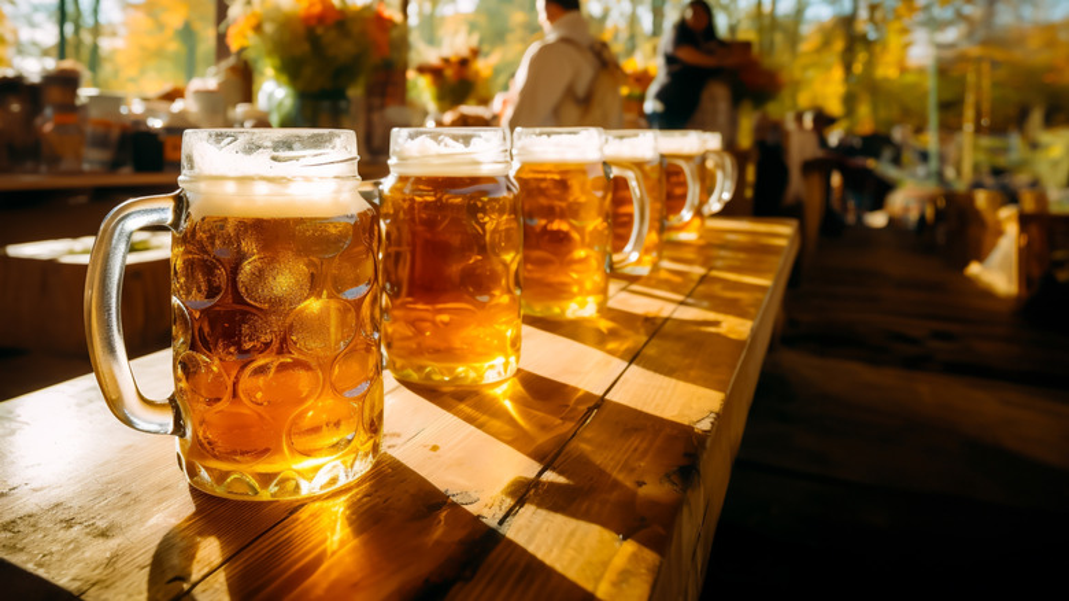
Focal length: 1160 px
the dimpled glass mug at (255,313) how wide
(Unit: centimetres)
16.1 centimetres.
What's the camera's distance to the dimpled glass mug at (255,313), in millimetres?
643 millimetres.
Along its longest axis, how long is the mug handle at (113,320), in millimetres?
120 millimetres.
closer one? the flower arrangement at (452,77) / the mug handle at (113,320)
The mug handle.
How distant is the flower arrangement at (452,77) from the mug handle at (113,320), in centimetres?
300.3 centimetres.
